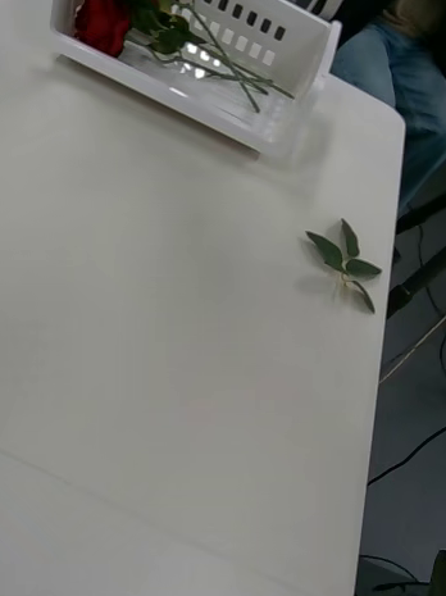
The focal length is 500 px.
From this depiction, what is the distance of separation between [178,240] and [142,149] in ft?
0.500

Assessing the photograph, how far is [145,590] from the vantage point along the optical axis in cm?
33.7

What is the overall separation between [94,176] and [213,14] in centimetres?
42.5

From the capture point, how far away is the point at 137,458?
0.392m

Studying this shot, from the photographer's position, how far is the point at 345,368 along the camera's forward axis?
530 millimetres

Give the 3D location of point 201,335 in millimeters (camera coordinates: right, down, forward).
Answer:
(-21, 36, 488)

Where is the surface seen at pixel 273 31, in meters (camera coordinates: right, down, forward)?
(0.081, -0.427, 0.819)

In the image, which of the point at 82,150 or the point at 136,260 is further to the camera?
the point at 82,150

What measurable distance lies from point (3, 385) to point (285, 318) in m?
0.289

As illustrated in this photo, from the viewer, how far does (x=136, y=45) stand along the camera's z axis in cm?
74.8

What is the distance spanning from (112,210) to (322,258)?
260 millimetres

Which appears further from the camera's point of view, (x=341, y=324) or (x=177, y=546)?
(x=341, y=324)

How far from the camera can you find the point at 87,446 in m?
0.383

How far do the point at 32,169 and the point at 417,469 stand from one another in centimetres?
132.8

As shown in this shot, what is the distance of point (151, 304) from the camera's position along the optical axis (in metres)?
0.489

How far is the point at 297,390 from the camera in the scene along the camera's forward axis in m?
0.490

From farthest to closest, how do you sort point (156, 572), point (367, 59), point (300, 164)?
point (367, 59), point (300, 164), point (156, 572)

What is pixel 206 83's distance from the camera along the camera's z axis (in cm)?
76.7

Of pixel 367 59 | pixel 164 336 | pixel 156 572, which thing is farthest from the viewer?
pixel 367 59

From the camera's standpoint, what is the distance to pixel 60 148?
1.897 ft

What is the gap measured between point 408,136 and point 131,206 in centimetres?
117.8

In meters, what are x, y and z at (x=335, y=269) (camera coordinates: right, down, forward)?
(0.137, -0.034, 0.622)

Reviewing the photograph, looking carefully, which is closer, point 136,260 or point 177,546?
point 177,546
